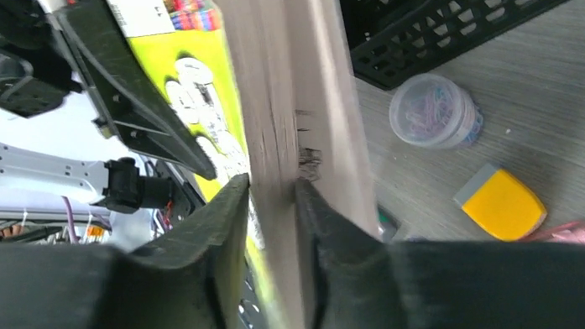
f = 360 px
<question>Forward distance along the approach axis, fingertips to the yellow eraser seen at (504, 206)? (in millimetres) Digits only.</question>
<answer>51</answer>
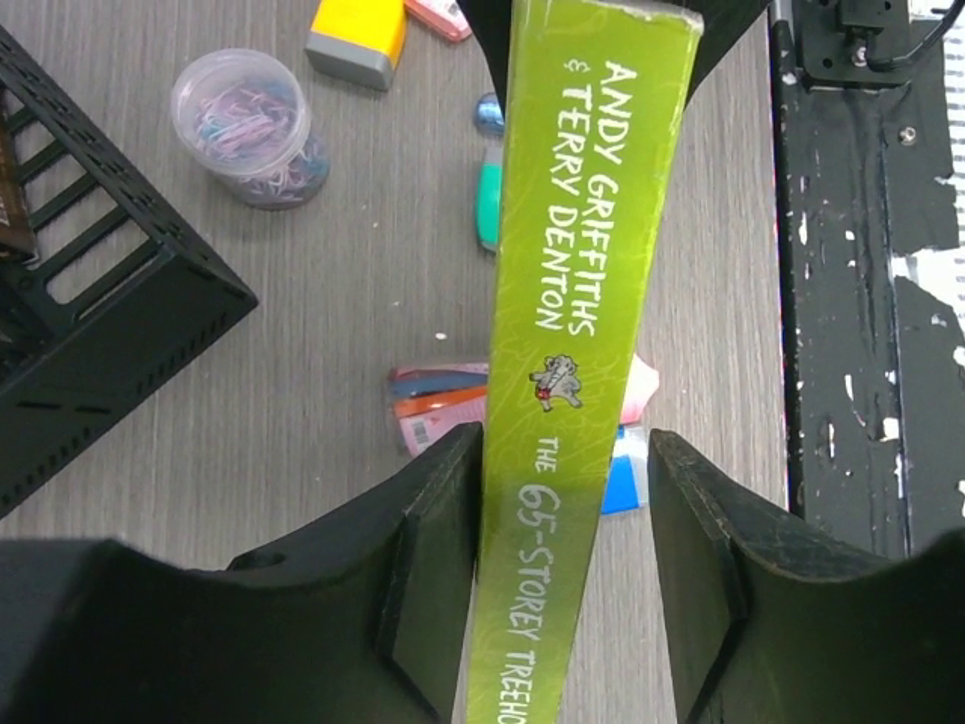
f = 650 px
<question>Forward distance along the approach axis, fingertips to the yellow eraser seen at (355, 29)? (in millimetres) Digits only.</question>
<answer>273</answer>
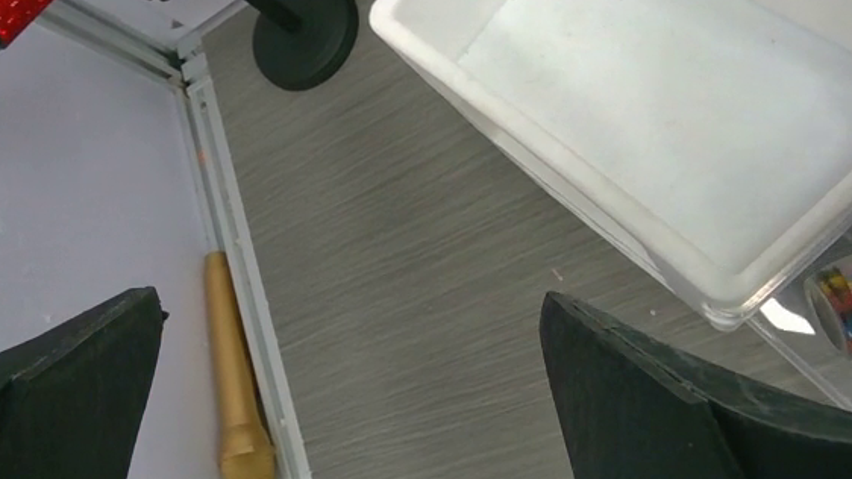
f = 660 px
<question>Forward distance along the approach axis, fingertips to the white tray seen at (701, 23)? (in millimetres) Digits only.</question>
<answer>142</answer>
